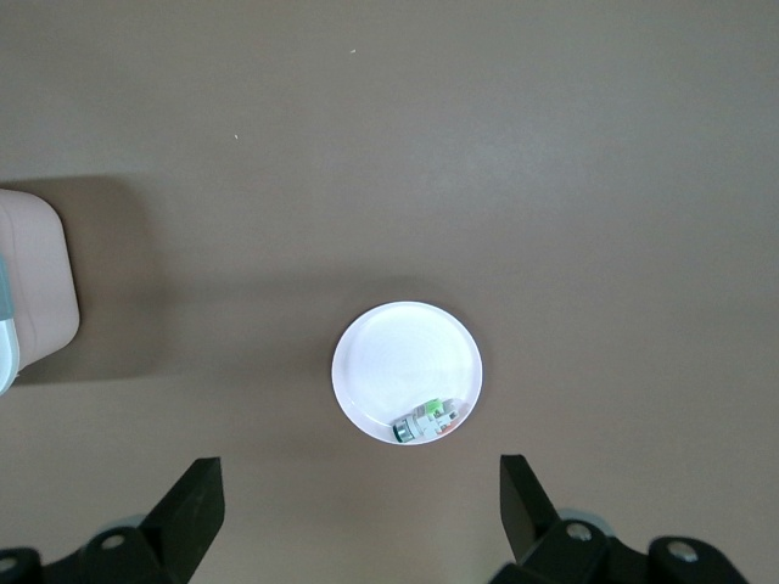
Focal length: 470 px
Can you tell me the distance from the gripper's fingers to the plate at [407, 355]? I'd put it at 0.426 metres.
